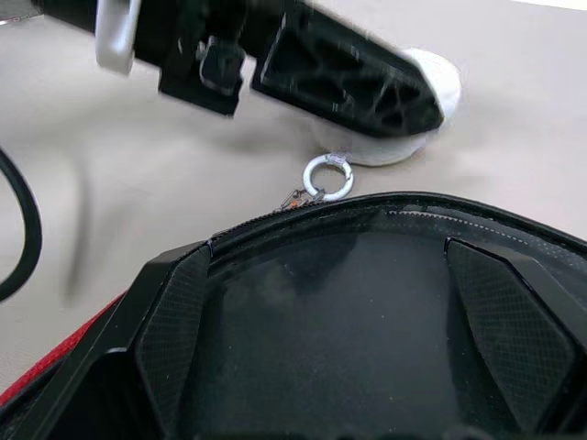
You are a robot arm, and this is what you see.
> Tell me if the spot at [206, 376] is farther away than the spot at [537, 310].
Yep
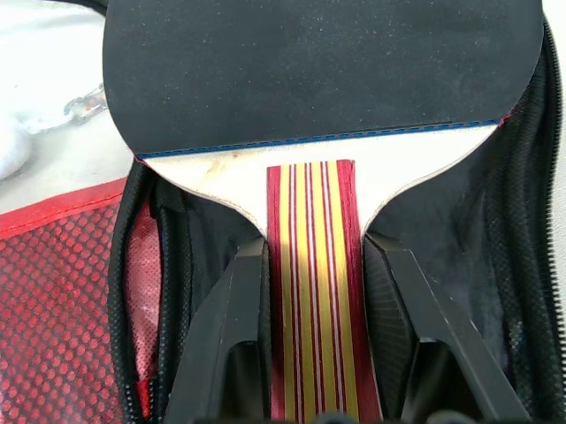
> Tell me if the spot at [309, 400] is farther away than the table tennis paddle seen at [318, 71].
Nope
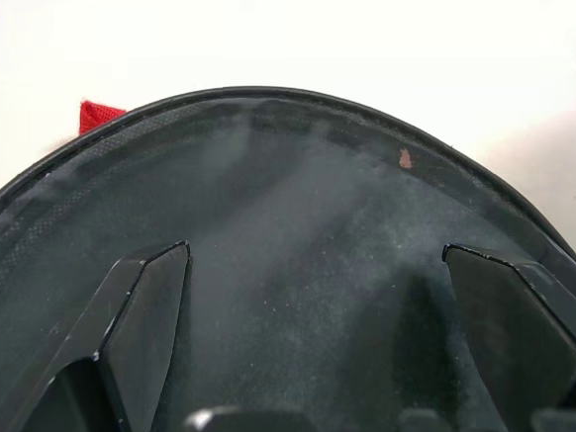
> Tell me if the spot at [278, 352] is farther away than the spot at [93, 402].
Yep
